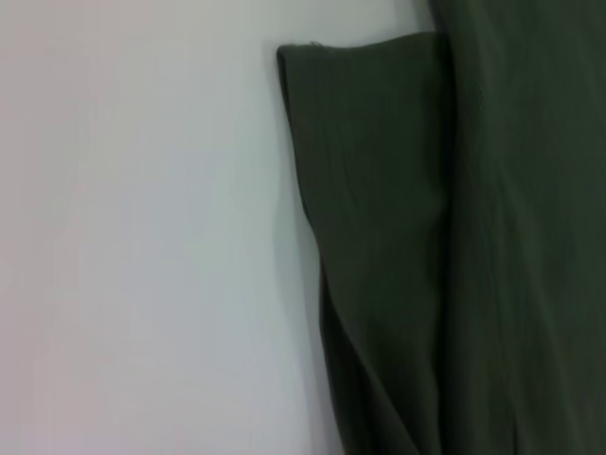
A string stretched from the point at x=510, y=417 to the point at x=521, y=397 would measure 0.4 inches.
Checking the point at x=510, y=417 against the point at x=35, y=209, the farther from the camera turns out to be the point at x=510, y=417.
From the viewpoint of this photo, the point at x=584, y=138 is 11.2 inches away.
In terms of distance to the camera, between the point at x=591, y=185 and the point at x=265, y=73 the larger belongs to the point at x=591, y=185.
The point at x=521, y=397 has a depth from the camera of 9.0 inches.
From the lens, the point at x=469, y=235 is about 9.2 inches away.
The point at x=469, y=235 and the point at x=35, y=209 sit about 6.3 inches from each other.
